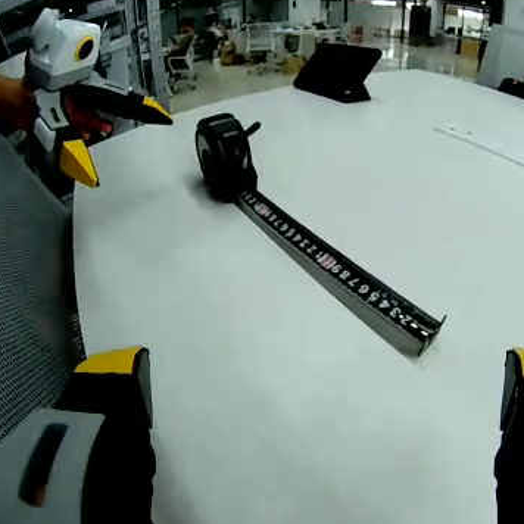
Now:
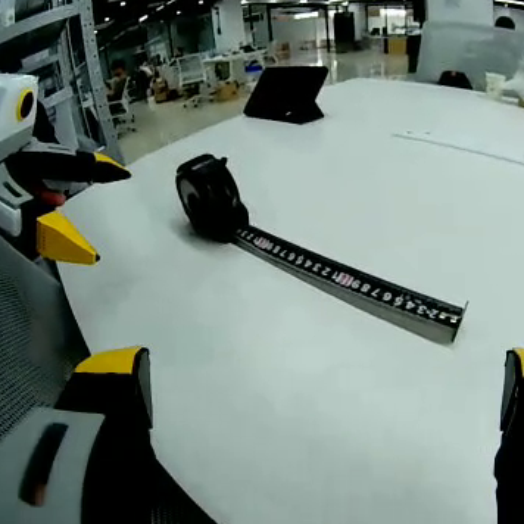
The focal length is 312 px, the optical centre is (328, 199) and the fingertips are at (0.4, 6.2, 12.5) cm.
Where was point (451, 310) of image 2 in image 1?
[426, 321]
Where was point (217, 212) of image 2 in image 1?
[225, 171]
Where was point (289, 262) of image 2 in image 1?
[280, 233]
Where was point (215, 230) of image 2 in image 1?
[220, 188]
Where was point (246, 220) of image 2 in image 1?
[254, 184]
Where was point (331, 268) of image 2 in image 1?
[318, 247]
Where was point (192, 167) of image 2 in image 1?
[209, 123]
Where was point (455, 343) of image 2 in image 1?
[422, 358]
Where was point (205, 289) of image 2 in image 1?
[193, 241]
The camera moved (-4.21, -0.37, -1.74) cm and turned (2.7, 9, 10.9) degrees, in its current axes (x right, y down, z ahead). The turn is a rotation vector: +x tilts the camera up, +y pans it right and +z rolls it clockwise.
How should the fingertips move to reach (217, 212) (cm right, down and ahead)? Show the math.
Match in image 1: (225, 171)
Lens distortion: small
Without the rotation = (225, 171) rotated by (-2.7, -9, -10.9) degrees = (165, 210)
Disparity in x = 165 - 217 = -52 px
Pixels from centre = 165 - 328 = -163 px
Depth = (focal length * move right - pixels from centre * move ahead) / disparity = (312 * (-4.21) - (-163) * (-1.74)) / (-52) = (-1313.52 - 283.62) / (-52) = -1597.14 / (-52) = 30.7 cm
Right of the camera: about -11.4 cm
Down from the camera: about 1.3 cm
From the fingertips = (right, down, depth) - fingertips = (-11.4, 1.3, 30.7) - (0.4, 6.2, 12.5) = (-11.8, -4.9, 18.2) cm
Between the fingers? no
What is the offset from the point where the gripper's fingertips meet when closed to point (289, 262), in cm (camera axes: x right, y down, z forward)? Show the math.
Match in image 1: (280, 233)
Lens distortion: small
Without the rotation = (280, 233) rotated by (-2.7, -9, -10.9) degrees = (237, 263)
Disparity in x = 237 - 289 = -52 px
Pixels from centre = 237 - 328 = -91 px
Depth = (focal length * move right - pixels from centre * move ahead) / disparity = (312 * (-4.21) - (-91) * (-1.74)) / (-52) = (-1313.52 - 158.34) / (-52) = -1471.86 / (-52) = 28.3 cm
Right of the camera = (x - centre x) * depth / focal length = (289 - 328) * 28.3 / 312 = -3.5 cm
Down from the camera = (y - centre y) * depth / focal length = (262 - 199) * 28.3 / 312 = 5.7 cm
From the fingertips = (right, down, depth) - fingertips = (-3.5, 5.7, 28.3) - (0.4, 6.2, 12.5) = (-3.9, -0.5, 15.8) cm
Between the fingers? no
